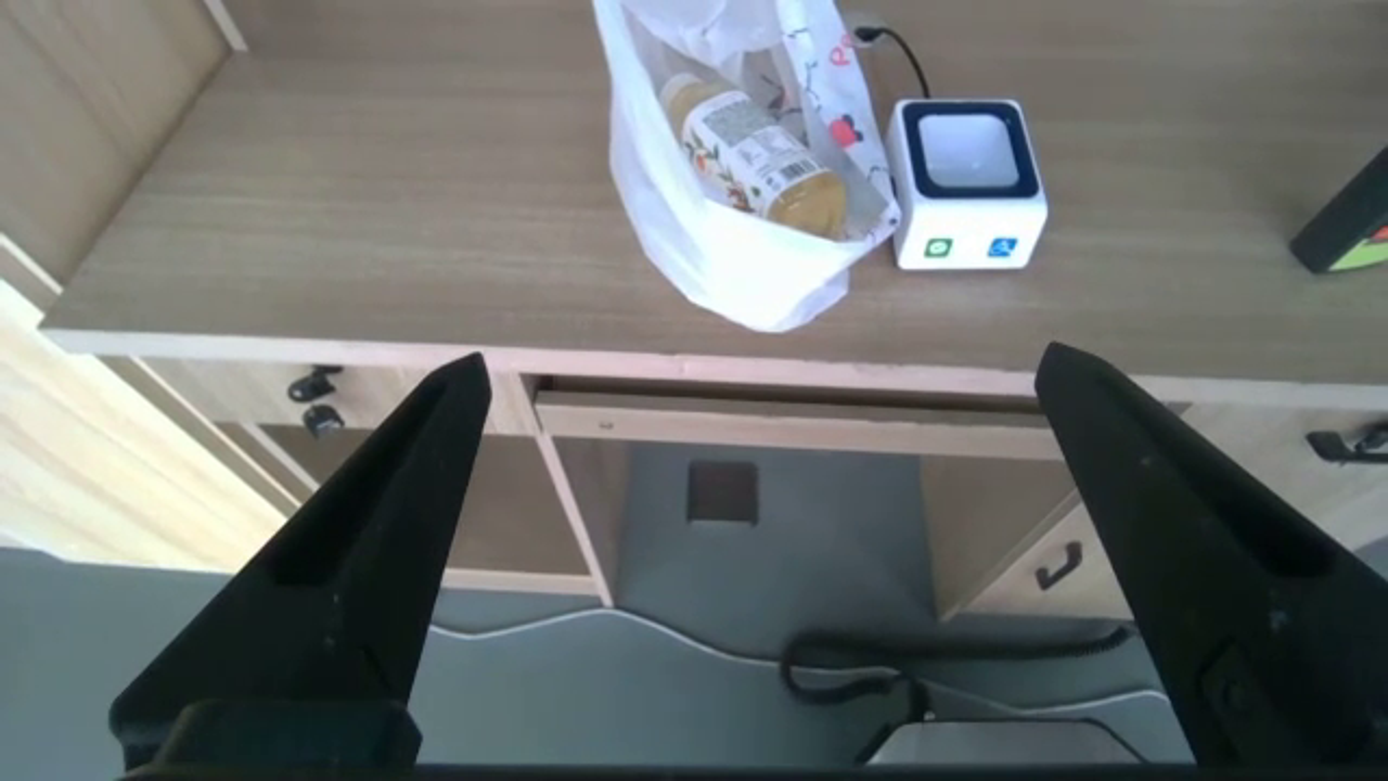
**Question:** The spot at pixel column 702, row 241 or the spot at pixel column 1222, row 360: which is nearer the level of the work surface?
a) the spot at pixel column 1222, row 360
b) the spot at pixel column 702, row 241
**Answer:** a)

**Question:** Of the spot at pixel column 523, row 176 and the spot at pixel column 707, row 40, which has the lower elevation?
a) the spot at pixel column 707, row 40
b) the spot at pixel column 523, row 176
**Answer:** b)

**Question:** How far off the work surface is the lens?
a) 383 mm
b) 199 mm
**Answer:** a)

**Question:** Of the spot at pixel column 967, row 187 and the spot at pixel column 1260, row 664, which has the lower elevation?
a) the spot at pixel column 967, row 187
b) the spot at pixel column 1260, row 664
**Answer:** a)

